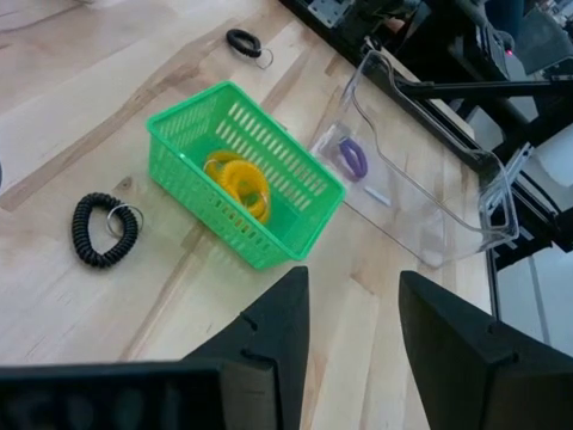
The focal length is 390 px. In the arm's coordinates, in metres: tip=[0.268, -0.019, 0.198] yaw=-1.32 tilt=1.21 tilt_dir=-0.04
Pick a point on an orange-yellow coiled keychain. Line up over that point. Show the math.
Orange-yellow coiled keychain: pixel (234, 173)
Spot straight below the gripper: below the picture
Gap right in the picture ≈ 0.005 m
Gap up in the picture ≈ 0.210 m
Picture right, in the arm's axes = (cos(yaw), sin(yaw)) = (cos(-1.32), sin(-1.32)) = (0.248, -0.969)
Picture up, in the arm's axes = (-sin(yaw), cos(yaw)) = (0.969, 0.248)
Move = gap right × picture right + gap up × picture up = 0.005 × (0.248, -0.969) + 0.210 × (0.969, 0.248) = (0.205, 0.047) m
Target = tip + move = (0.268, -0.019) + (0.205, 0.047) = (0.473, 0.028) m
Length of the move = √(0.205² + 0.047²) = 0.210 m
Already lined up (within 0.02 m)? 0.210 ≥ 0.02, so no
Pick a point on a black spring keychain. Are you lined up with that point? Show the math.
Black spring keychain: pixel (102, 201)
Spot straight below the gripper: below the picture
Gap right in the picture ≈ -0.079 m
Gap up in the picture ≈ 0.144 m
Picture right, in the arm's axes = (cos(yaw), sin(yaw)) = (cos(-1.32), sin(-1.32)) = (0.248, -0.969)
Picture up, in the arm's axes = (-sin(yaw), cos(yaw)) = (0.969, 0.248)
Move = gap right × picture right + gap up × picture up = -0.079 × (0.248, -0.969) + 0.144 × (0.969, 0.248) = (0.120, 0.112) m
Target = tip + move = (0.268, -0.019) + (0.120, 0.112) = (0.388, 0.093) m
Length of the move = √(0.120² + 0.112²) = 0.164 m
Lined up (within 0.02 m)? 0.164 ≥ 0.02, so no
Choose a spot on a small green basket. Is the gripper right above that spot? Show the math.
Small green basket: pixel (219, 121)
Spot straight below the gripper: below the picture
Gap right in the picture ≈ -0.022 m
Gap up in the picture ≈ 0.271 m
Picture right, in the arm's axes = (cos(yaw), sin(yaw)) = (cos(-1.32), sin(-1.32)) = (0.248, -0.969)
Picture up, in the arm's axes = (-sin(yaw), cos(yaw)) = (0.969, 0.248)
Move = gap right × picture right + gap up × picture up = -0.022 × (0.248, -0.969) + 0.271 × (0.969, 0.248) = (0.257, 0.089) m
Target = tip + move = (0.268, -0.019) + (0.257, 0.089) = (0.525, 0.070) m
Length of the move = √(0.257² + 0.089²) = 0.272 m
Lined up (within 0.02 m)? 0.272 ≥ 0.02, so no
